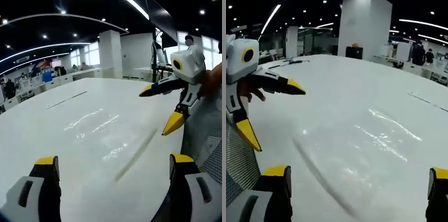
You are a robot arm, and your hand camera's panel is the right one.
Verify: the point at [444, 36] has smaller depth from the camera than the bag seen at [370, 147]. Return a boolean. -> false
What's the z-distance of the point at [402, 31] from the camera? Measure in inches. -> About 169.0 inches.
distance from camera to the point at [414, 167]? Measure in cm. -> Somewhere near 17.4 centimetres.
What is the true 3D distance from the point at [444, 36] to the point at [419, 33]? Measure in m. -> roughly 1.286 metres
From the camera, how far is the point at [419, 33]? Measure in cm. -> It's 387.3 centimetres away.
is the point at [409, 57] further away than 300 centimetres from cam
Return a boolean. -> false
